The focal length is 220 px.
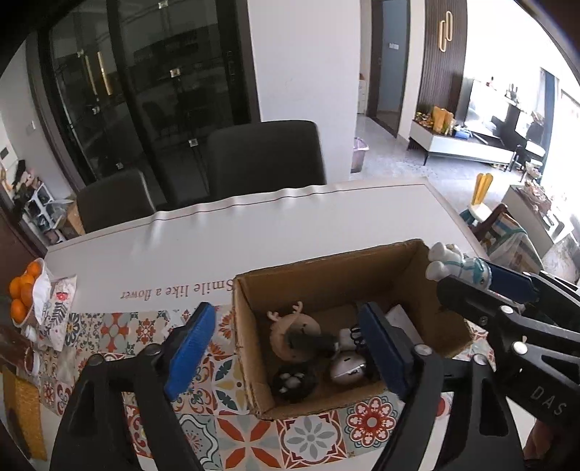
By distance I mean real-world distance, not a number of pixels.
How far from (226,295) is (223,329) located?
6.4 centimetres

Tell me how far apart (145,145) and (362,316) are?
1648 mm

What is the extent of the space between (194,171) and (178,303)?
132.8cm

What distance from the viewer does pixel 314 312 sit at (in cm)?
34.7

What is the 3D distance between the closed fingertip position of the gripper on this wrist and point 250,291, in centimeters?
13.6

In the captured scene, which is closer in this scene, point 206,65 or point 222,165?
point 222,165

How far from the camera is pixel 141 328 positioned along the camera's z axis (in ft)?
1.132

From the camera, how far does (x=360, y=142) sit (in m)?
1.756

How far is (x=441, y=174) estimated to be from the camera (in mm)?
1899

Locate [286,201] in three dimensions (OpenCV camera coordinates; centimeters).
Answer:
(-0.4, -11.0, 54.1)

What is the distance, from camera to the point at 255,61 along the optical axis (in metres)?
0.871

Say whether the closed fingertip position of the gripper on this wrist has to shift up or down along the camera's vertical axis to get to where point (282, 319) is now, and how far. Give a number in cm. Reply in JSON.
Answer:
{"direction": "down", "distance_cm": 6.5}

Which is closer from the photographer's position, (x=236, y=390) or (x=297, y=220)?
(x=236, y=390)

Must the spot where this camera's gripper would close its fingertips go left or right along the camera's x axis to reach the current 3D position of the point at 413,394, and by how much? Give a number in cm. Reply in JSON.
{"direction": "right", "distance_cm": 3.9}

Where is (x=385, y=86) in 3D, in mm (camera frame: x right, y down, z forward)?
(1511, -2476, 2536)

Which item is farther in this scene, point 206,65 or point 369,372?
point 206,65

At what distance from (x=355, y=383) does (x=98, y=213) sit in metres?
0.862

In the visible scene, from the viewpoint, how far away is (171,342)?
0.260ft

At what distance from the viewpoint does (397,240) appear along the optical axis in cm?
44.4

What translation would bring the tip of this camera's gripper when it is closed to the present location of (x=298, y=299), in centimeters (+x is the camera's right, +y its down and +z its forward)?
(1.5, 3.8, 16.8)

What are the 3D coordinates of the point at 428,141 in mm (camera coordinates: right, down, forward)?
(1463, -1088, 1795)

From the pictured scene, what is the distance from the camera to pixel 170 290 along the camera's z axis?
0.399 metres

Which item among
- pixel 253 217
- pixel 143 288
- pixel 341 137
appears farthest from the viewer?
pixel 341 137

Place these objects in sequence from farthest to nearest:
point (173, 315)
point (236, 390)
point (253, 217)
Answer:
point (253, 217)
point (173, 315)
point (236, 390)

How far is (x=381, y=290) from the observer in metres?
0.340

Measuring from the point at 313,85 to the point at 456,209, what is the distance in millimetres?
1572

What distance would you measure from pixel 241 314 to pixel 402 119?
2.905 m
